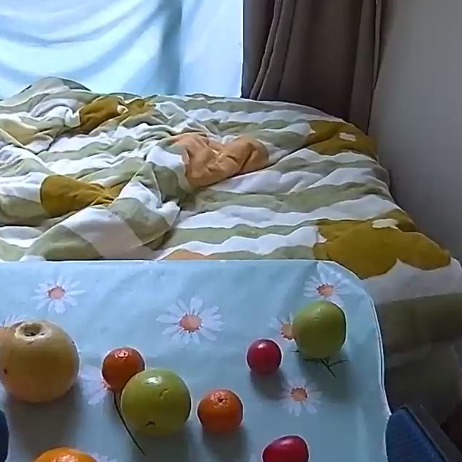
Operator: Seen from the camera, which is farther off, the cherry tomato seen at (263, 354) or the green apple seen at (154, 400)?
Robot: the cherry tomato
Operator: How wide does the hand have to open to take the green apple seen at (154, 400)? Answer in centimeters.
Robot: about 5.4 cm
